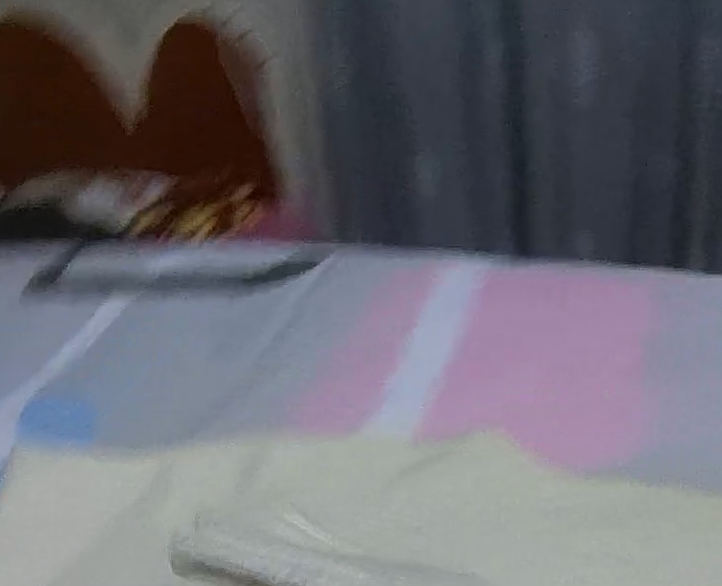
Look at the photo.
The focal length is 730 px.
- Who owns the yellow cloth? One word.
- Unknown
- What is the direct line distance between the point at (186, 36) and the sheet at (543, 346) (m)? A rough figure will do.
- 1.26 m
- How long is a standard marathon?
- A standard marathon is about 42.2 kilometres long.
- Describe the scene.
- A blurry view shows a surface covered with grey and pink patterned fabric, with a pale yellow cloth lying in the foreground. Dark grey, curtain-like folds hang at the back right. At the back left are reddish-brown rounded shapes and some indistinct items.
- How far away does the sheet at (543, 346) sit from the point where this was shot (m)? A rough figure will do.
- 0.34 m
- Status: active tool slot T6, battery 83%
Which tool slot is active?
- The active tool slot is T6.
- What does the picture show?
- It shows a blurry close view of a pale yellow cloth on grey and pink patterned fabric, with dark grey folds behind.
